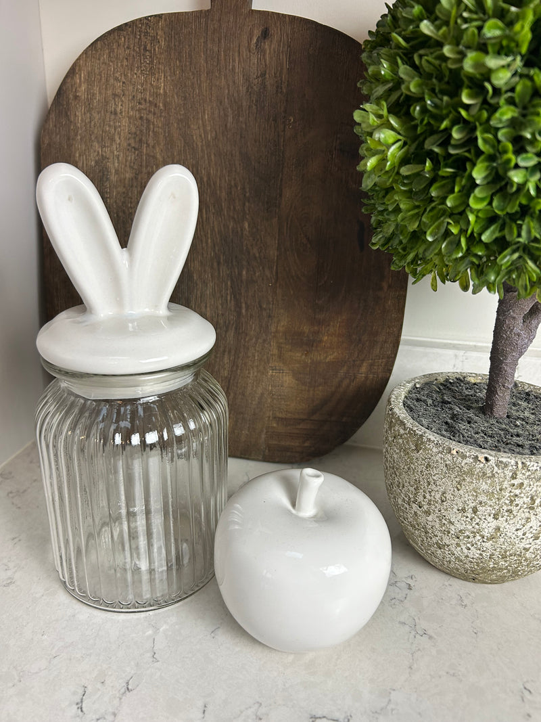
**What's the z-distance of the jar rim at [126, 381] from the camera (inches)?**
15.4

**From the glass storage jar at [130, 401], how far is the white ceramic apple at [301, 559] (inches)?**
5.0

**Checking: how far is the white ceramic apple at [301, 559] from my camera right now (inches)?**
14.5

